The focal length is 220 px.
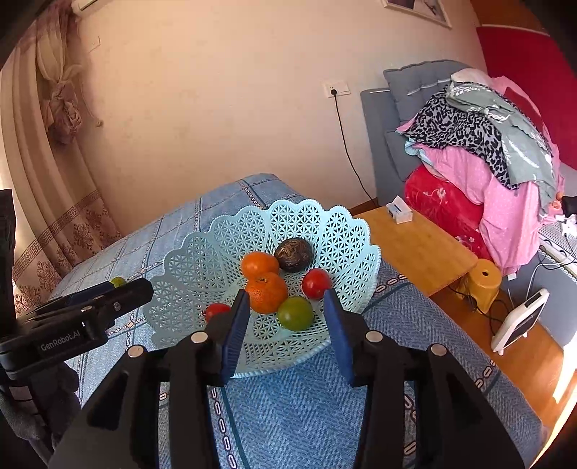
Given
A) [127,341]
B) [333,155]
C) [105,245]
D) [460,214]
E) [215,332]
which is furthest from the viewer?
[333,155]

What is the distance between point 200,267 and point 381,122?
140.5 centimetres

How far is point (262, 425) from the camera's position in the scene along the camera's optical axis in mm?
113

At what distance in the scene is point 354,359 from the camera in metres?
0.068

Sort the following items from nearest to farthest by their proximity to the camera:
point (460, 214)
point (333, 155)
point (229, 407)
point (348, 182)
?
point (229, 407) → point (460, 214) → point (333, 155) → point (348, 182)

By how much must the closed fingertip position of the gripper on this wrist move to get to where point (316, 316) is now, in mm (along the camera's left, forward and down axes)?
(-25, 51, 31)

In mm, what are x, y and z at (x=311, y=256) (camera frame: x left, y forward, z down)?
(-26, 232, 19)

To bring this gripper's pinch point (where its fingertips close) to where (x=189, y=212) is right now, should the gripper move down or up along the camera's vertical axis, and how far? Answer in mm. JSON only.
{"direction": "up", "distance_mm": 98}

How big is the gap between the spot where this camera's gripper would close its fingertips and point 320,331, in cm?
5.0

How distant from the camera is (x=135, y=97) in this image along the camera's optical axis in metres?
0.784

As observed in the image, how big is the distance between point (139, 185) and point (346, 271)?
1.241 meters

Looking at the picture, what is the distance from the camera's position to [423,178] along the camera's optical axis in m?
1.060

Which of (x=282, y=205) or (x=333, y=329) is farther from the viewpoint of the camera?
(x=282, y=205)

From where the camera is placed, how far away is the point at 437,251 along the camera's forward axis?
0.742 metres

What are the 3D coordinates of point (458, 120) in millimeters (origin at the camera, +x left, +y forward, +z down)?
(-893, 769, -610)

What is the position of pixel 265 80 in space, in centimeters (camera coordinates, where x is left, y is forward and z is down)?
(11.4, 98.5, -85.4)

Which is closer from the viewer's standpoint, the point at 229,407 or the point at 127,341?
the point at 229,407

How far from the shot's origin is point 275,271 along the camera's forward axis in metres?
0.216

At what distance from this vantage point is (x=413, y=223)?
3.017ft

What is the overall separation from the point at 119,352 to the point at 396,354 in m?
0.312

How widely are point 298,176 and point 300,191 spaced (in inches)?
3.91

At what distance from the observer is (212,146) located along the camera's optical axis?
42.17 inches

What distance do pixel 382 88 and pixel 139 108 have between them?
1.477 metres

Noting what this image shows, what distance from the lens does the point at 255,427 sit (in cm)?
11.2

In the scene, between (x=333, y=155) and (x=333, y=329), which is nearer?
(x=333, y=329)

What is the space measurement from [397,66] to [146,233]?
1.823 m

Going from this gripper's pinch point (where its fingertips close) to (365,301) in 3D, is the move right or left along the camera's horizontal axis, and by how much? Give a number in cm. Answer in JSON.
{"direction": "right", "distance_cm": 4.6}
